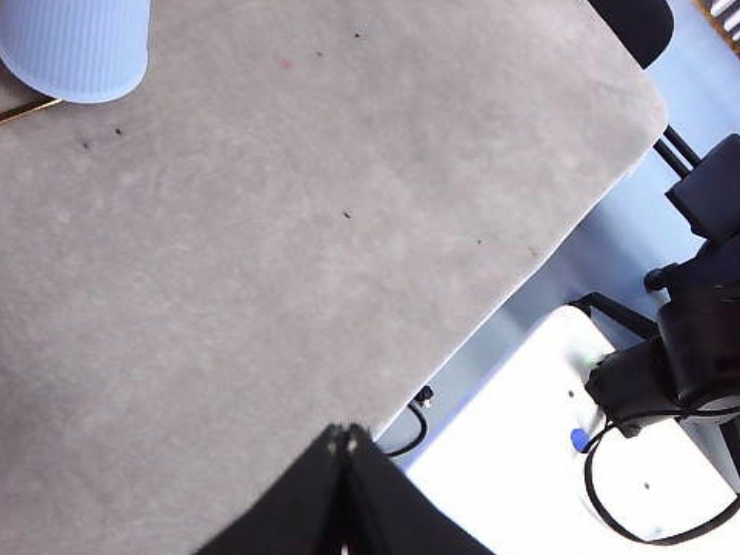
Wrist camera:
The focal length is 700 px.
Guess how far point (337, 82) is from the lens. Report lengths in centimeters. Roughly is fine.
57 cm.

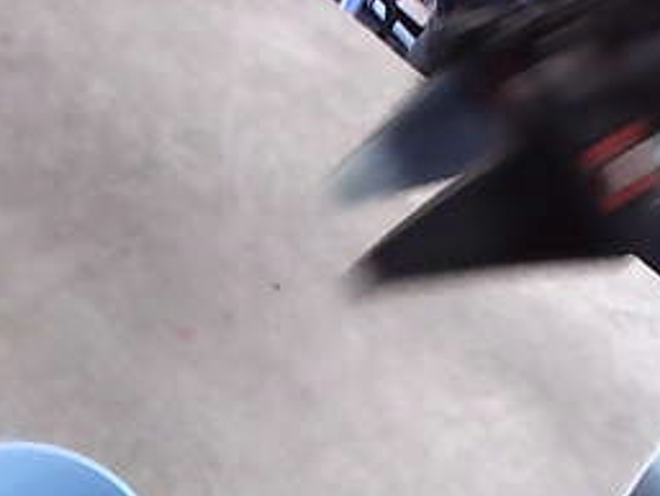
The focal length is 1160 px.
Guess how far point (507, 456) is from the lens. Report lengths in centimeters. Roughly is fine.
71 cm.

